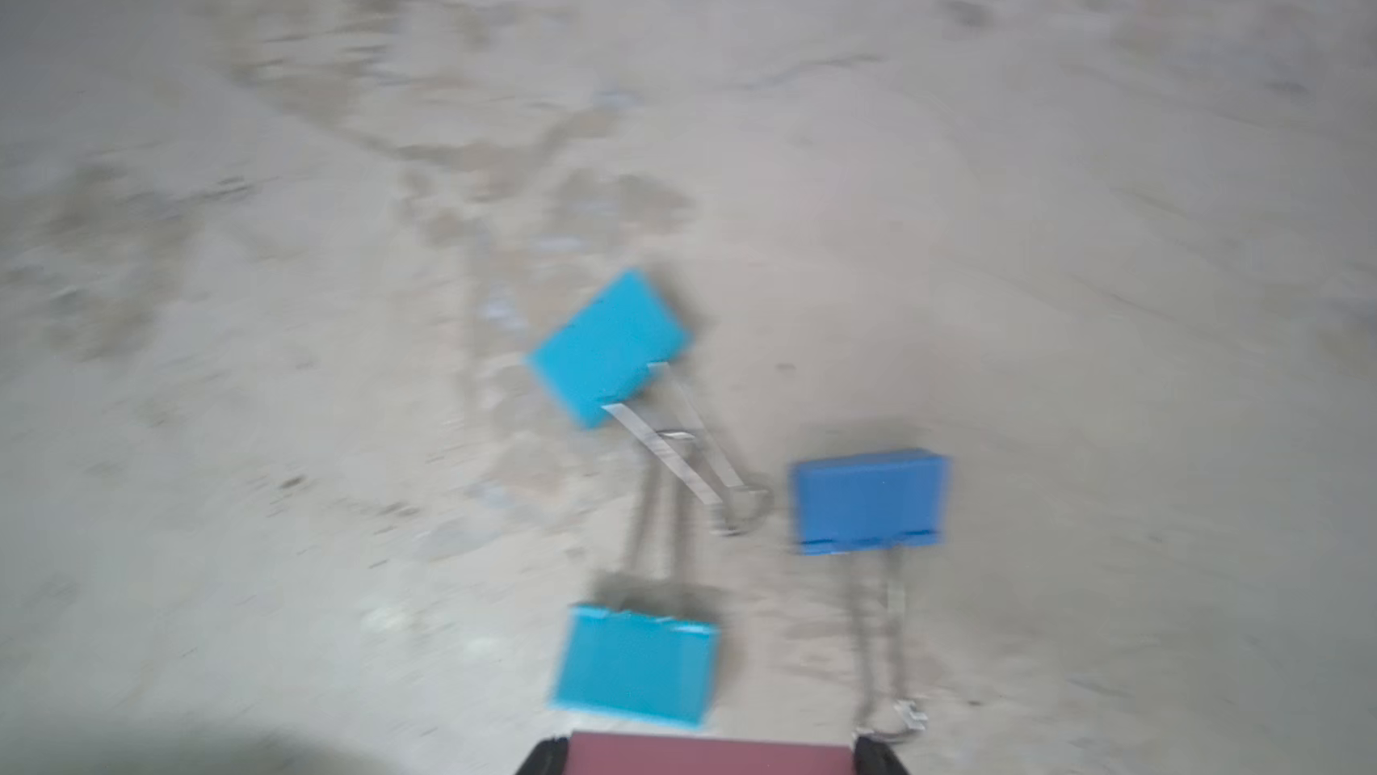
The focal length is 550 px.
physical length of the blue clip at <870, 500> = 0.05 m
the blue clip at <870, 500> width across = 0.03 m
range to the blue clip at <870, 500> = 0.19 m
